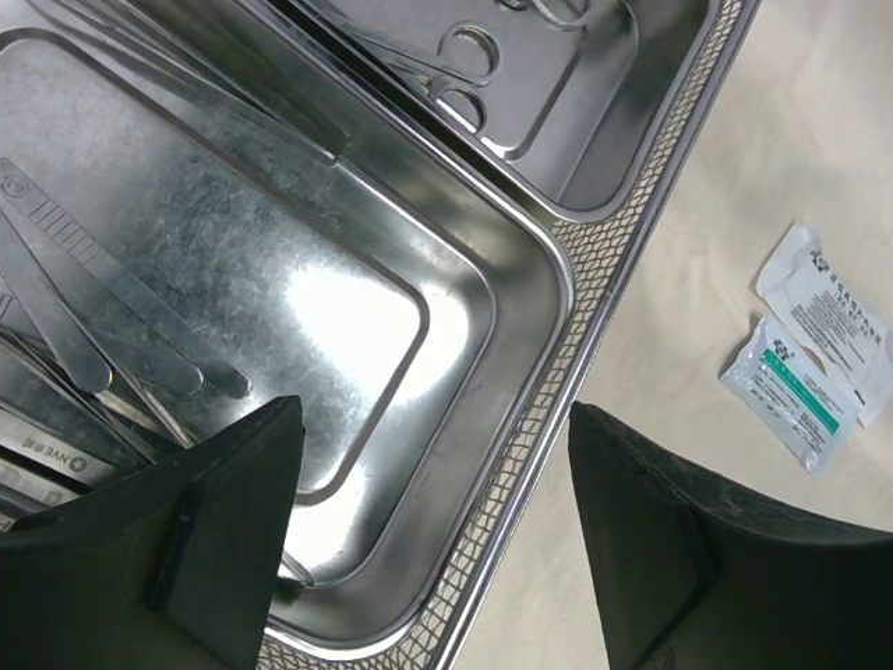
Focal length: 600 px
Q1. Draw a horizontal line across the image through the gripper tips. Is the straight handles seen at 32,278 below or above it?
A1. above

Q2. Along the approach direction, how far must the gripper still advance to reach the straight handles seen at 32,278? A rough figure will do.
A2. 5 centimetres

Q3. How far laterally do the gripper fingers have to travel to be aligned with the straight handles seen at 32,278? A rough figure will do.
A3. 13 centimetres to the left

